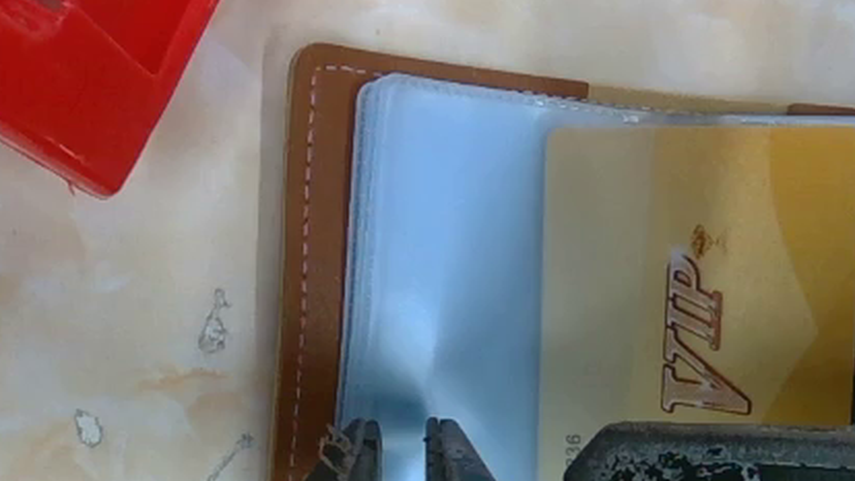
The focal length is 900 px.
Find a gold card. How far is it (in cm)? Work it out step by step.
Pixel: (701, 259)
Edge pixels: (542, 359), (852, 368)
Apparent span = sqrt((852 - 542)**2 + (368 - 359)**2) = 310 px
Physical span ~ 5.4 cm
Depth = focal length * physical span / apparent span = 900 * 5.4 / 310 = 15.7 cm
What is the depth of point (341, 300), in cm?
15.2
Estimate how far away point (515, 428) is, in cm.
16.5
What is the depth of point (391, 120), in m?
0.150
